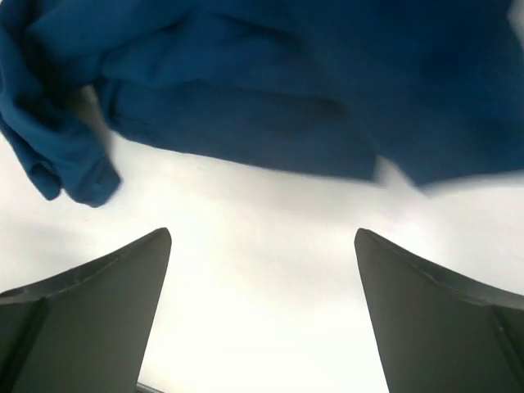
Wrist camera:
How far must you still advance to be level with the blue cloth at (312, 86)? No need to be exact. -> roughly 0.13 metres
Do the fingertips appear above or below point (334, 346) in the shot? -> above
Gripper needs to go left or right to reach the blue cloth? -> right
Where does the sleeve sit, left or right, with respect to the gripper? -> left
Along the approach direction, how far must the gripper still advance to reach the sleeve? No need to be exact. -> roughly 0.12 metres
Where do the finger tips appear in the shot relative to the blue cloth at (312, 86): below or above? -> below
